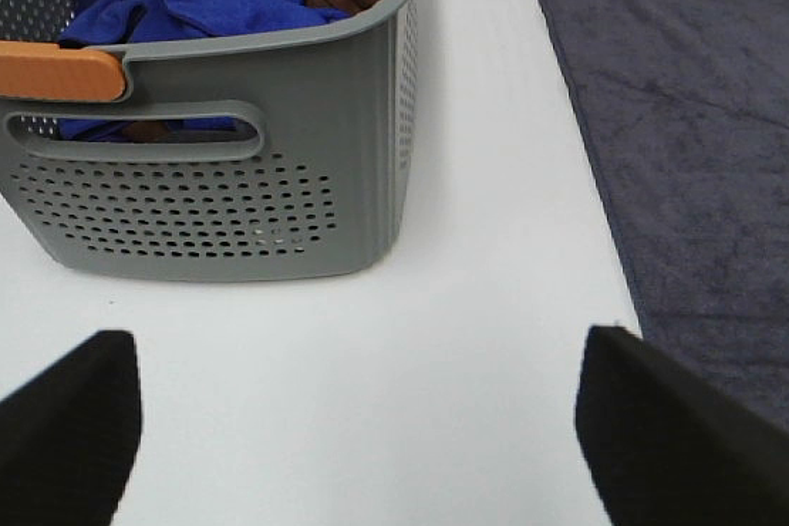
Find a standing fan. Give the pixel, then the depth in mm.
I can't find the standing fan in this picture.
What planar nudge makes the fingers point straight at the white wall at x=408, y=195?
No white wall in view, so I can't say.
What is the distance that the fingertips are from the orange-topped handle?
Estimated at 237 mm.
